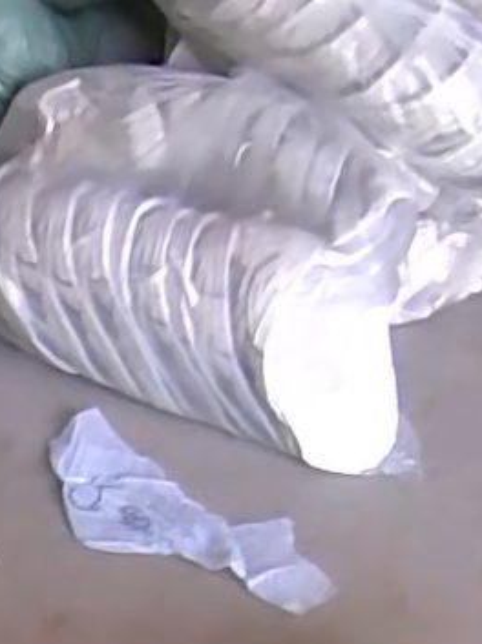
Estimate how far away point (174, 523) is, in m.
0.977
